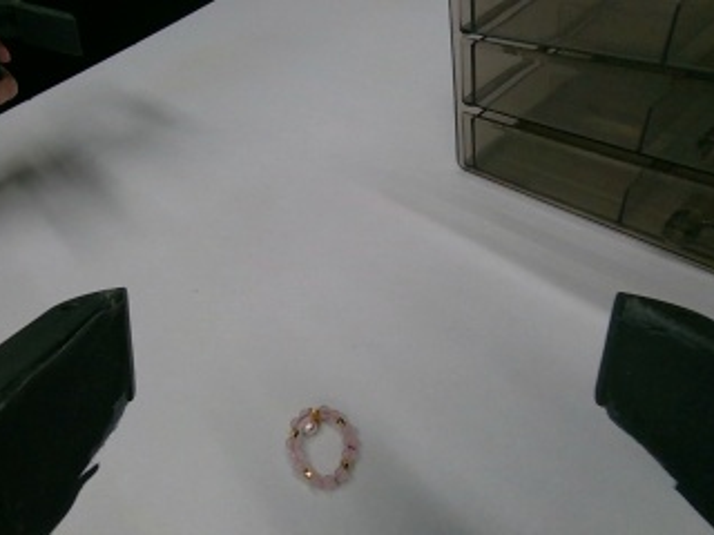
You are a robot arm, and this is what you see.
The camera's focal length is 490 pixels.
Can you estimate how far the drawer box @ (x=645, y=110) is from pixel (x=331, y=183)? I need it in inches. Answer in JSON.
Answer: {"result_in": 6.0}
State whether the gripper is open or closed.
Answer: It is open.
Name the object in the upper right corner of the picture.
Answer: It is a translucent, smoky-coloured plastic organizer with drawers.
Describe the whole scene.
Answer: A small ring of pale pink beads with gold-coloured accents lies on a plain white surface between two dark gripper jaws. A translucent, smoky drawer unit stands in the upper right, and part of another dark object and some fingertips show at the upper left edge. A blurry shadow falls across the left side of the surface.
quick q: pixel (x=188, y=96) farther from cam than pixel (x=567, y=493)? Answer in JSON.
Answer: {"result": true}
